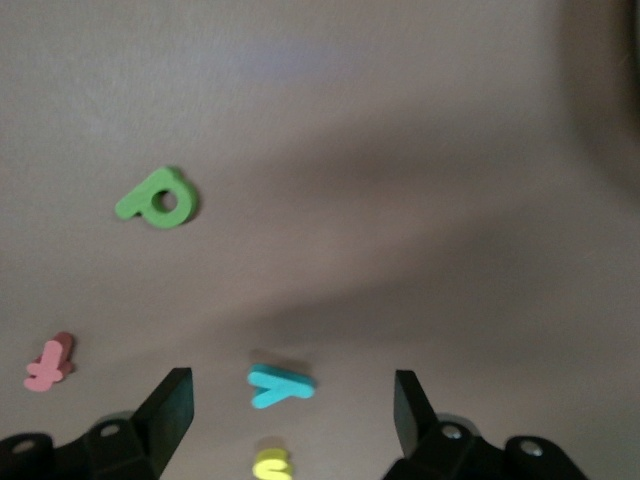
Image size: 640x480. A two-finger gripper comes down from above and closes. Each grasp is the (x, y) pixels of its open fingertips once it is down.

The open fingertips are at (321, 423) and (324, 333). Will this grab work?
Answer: No

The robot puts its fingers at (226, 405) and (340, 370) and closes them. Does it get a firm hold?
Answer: Yes

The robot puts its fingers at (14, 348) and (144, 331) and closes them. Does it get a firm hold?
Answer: No

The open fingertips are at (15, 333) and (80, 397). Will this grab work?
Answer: Yes

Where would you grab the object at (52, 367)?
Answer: [[23, 340], [88, 382]]

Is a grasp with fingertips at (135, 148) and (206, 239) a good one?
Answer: Yes

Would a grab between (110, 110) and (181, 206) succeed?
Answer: No

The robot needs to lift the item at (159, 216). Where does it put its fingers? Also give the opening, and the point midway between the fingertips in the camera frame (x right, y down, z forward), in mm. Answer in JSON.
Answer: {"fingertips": [[125, 163], [194, 243]], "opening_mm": 47, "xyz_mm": [-75, -17, 178]}

